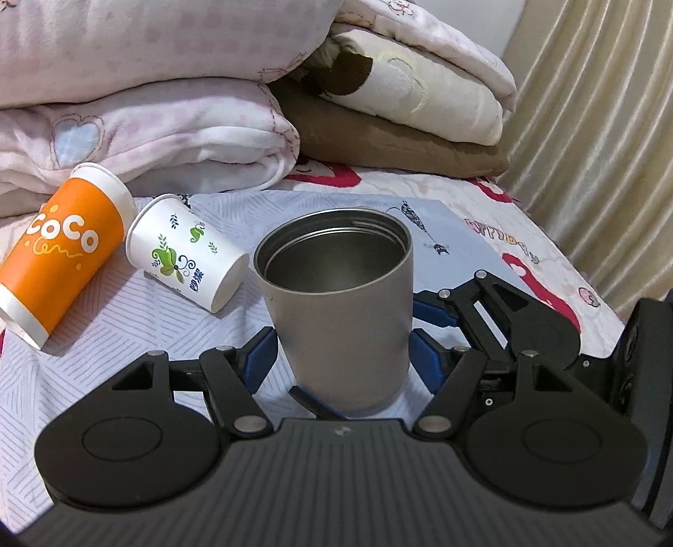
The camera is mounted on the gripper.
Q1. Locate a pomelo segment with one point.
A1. I can't see the pomelo segment here.

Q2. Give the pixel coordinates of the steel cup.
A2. (337, 312)

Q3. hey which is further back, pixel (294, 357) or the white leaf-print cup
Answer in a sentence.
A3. Between pixel (294, 357) and the white leaf-print cup, the more distant from the lens is the white leaf-print cup.

